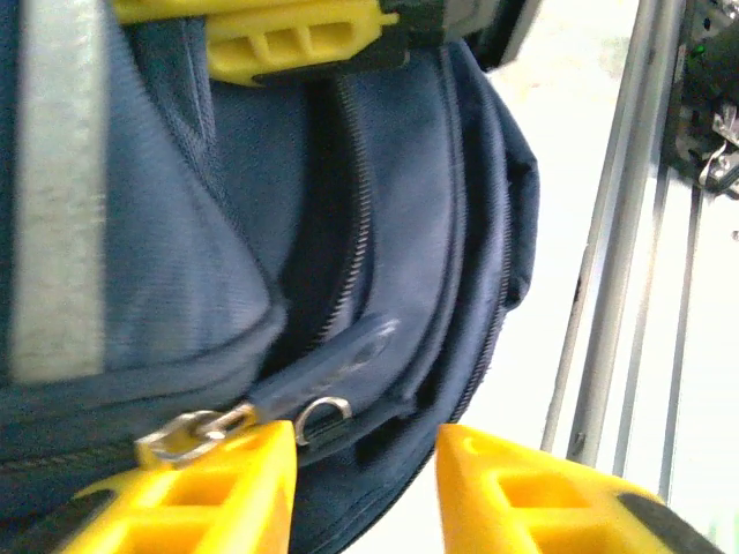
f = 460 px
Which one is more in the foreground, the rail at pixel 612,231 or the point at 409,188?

That's the point at 409,188.

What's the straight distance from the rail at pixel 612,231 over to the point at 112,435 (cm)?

Approximately 29.1 centimeters.

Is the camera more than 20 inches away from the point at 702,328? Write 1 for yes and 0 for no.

0

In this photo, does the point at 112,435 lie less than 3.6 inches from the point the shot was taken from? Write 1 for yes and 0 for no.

1

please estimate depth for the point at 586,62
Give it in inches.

About 12.4 inches.

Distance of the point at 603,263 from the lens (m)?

That's 0.269 meters.

